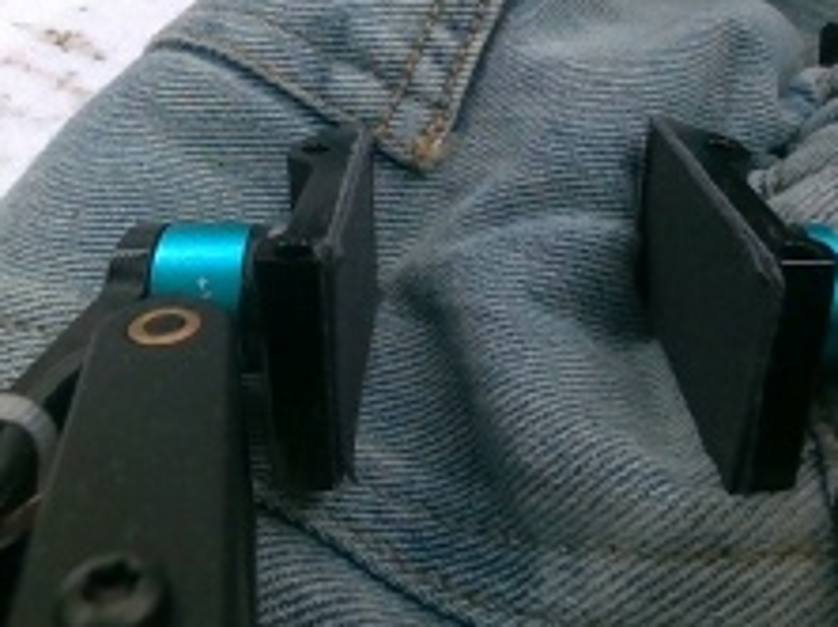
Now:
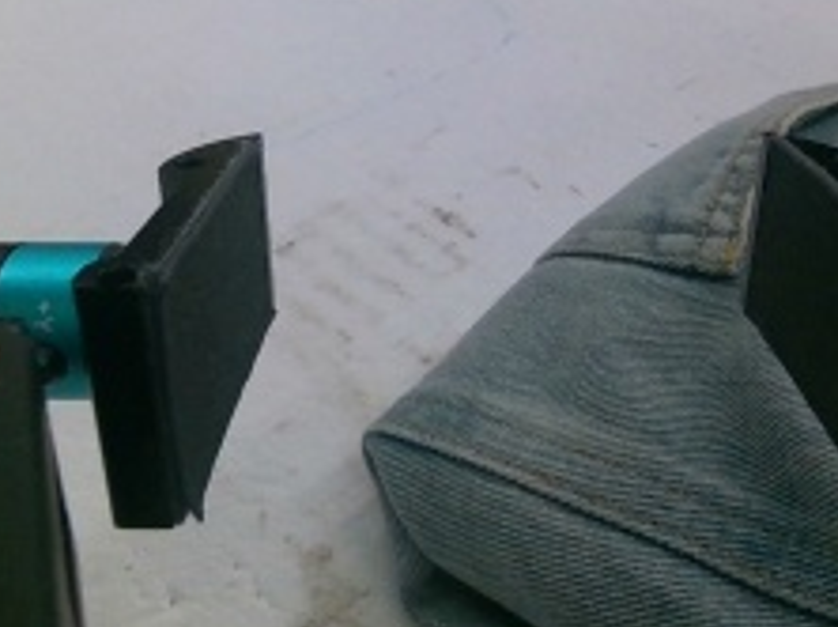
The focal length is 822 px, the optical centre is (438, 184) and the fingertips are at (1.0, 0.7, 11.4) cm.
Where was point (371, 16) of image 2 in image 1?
out of view
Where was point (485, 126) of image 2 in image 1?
out of view
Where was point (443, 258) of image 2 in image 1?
[55, 96]
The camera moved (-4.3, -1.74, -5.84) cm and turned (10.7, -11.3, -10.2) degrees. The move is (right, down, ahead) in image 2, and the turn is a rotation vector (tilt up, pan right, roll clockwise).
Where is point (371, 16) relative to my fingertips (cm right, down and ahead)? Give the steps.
Match in image 1: out of view, so can't triangulate
Estimated depth ≈ 34.6 cm
Right of the camera = (x − centre x) × depth ÷ focal length = (371 − 438) × 34.6 ÷ 822 = -2.8 cm
Down from the camera = (y − centre y) × depth ÷ focal length = (16 − 184) × 34.6 ÷ 822 = -7.1 cm
From the fingertips = (right, down, depth) − fingertips = (-2.8, -7.1, 34.6) − (1.0, 0.7, 11.4) = (-3.8, -7.8, 23.2) cm
Is that point where the fingertips would close? no
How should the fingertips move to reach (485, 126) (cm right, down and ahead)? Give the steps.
Match in image 1: out of view, so can't triangulate
Estimated depth ≈ 29.0 cm
Right of the camera = (x − centre x) × depth ÷ focal length = (485 − 438) × 29.0 ÷ 822 = 1.7 cm
Down from the camera = (y − centre y) × depth ÷ focal length = (126 − 184) × 29.0 ÷ 822 = -2.0 cm
From the fingertips = (right, down, depth) − fingertips = (1.7, -2.0, 29.0) − (1.0, 0.7, 11.4) = (0.7, -2.7, 17.6) cm
Is that point where the fingertips would close? no
